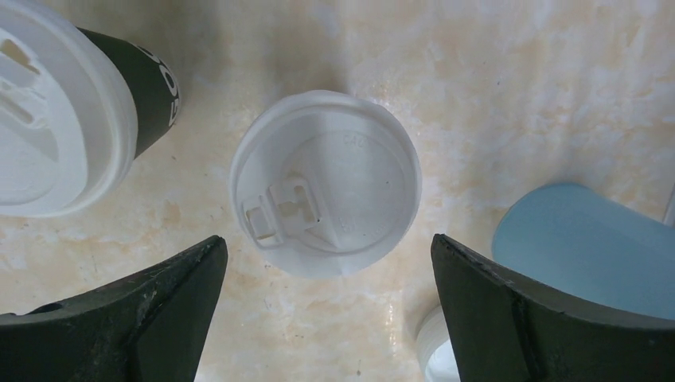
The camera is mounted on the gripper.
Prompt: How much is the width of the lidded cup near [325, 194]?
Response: 0.083 m

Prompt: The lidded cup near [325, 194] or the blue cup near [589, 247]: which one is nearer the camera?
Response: The lidded cup

